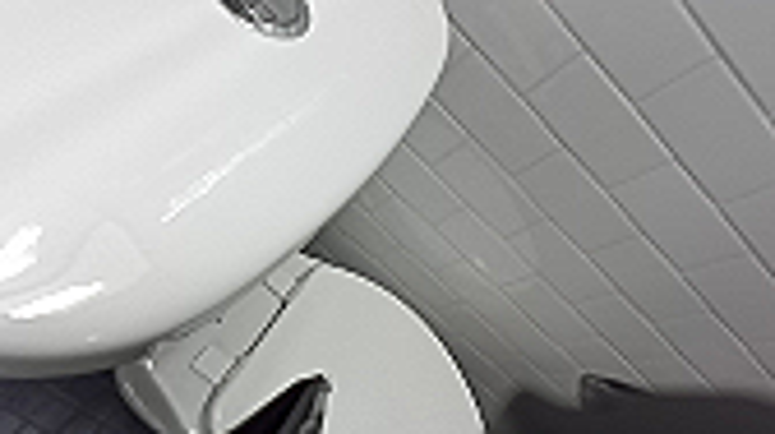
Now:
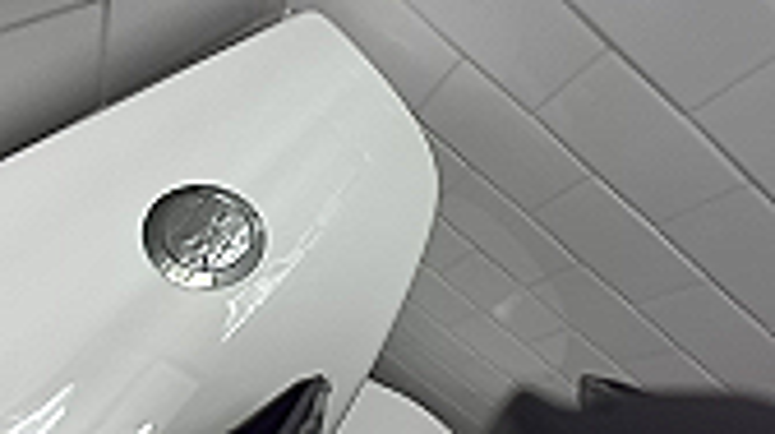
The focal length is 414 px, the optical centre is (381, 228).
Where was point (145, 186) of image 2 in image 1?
out of view
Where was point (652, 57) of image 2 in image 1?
out of view
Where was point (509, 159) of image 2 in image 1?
[510, 42]
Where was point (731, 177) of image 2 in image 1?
[704, 53]
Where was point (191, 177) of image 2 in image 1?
out of view
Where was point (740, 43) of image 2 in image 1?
out of view
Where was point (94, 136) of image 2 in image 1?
out of view
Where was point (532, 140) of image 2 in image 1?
[533, 22]
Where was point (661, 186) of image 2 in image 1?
[644, 65]
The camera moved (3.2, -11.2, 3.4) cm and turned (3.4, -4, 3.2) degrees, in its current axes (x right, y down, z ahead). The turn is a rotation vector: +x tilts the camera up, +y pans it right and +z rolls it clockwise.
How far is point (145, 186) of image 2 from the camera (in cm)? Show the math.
Match in image 1: out of view, so can't triangulate
Depth by eye ≈ 22.3 cm
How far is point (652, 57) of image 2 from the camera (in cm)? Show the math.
Match in image 1: out of view, so can't triangulate
Depth by eye ≈ 30.6 cm
